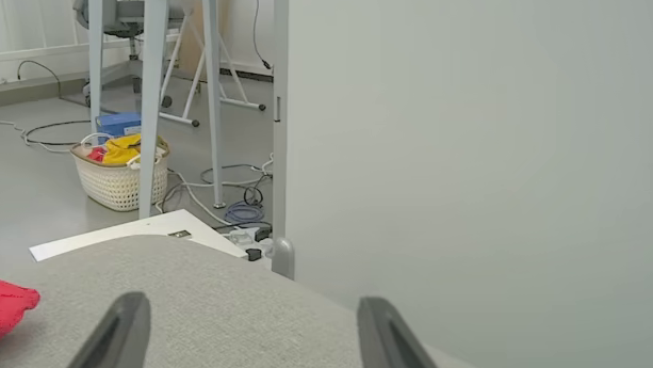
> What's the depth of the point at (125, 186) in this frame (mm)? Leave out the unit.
1422
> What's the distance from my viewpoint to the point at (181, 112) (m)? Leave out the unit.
2.527
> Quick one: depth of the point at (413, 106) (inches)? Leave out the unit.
23.7
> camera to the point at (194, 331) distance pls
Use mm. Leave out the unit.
376
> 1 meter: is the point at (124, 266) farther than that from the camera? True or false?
false
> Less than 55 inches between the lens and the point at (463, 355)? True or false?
true
